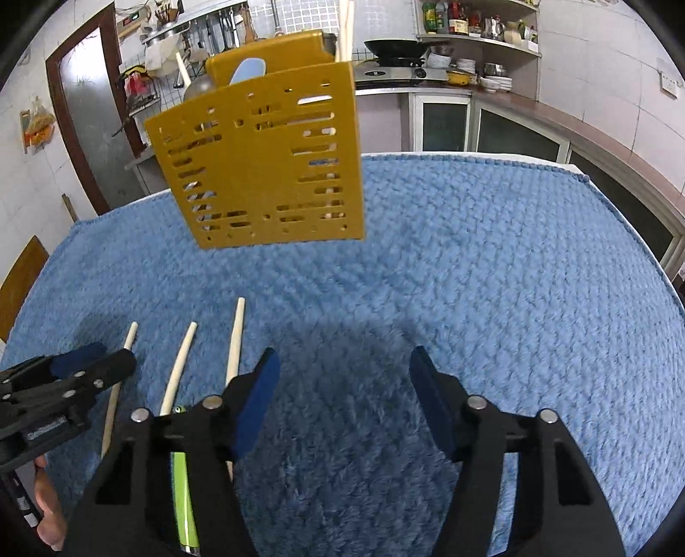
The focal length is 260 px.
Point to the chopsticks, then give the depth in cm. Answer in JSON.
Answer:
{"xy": [234, 342], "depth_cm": 14.4}

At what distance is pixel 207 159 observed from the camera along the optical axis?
152mm

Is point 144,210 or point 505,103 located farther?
point 505,103

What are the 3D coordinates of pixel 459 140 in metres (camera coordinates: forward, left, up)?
(1.040, -0.557, 0.670)

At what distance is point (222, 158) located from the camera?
153 mm

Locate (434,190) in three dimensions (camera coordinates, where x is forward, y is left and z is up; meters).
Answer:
(0.241, -0.092, 0.091)

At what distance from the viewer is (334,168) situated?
16.0cm

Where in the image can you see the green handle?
(184, 492)

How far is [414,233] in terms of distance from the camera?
0.199 meters

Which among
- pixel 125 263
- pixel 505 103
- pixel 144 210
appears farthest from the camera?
pixel 505 103

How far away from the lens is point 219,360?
141 mm

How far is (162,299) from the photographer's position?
0.589 ft

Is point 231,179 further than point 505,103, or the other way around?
point 505,103

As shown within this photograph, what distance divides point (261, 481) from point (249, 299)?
0.379ft

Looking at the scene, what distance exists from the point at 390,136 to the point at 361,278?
108.5cm

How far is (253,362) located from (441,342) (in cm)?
10.6

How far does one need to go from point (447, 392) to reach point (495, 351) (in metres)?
0.069

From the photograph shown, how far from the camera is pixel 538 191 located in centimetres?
23.6

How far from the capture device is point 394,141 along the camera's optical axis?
1.054 meters

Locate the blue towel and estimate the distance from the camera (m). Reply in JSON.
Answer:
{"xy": [492, 279], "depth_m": 0.160}
